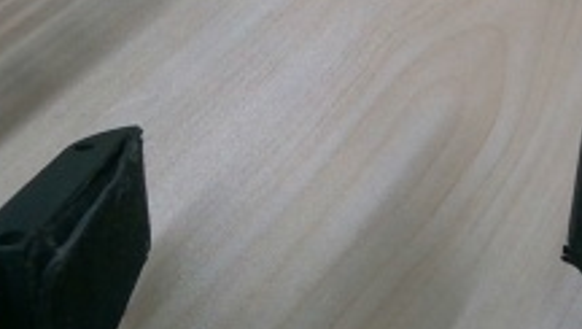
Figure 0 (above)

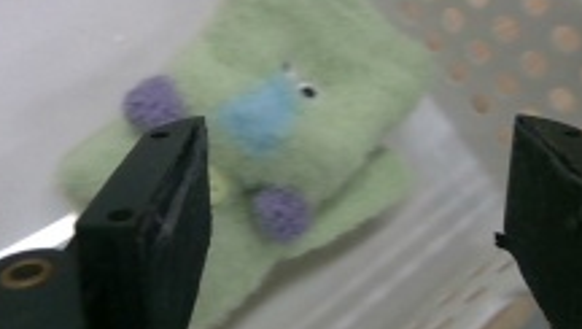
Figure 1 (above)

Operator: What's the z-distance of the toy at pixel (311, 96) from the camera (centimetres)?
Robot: ~18.3 centimetres
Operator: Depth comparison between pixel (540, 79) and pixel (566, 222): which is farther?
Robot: pixel (540, 79)
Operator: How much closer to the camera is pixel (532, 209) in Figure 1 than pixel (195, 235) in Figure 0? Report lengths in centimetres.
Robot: 2.6 centimetres
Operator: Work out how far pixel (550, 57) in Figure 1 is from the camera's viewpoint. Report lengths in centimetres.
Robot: ~18.1 centimetres
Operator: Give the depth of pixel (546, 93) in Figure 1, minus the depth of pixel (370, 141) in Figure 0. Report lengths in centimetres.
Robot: 5.7 centimetres
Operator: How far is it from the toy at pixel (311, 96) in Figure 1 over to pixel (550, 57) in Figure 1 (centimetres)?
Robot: ~7.7 centimetres
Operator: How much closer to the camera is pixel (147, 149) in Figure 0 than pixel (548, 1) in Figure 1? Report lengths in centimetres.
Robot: 4.7 centimetres
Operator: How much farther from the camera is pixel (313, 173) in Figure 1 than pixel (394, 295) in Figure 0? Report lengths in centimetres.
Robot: 4.5 centimetres
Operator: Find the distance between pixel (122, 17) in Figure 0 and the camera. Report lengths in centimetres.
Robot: ~13.8 centimetres
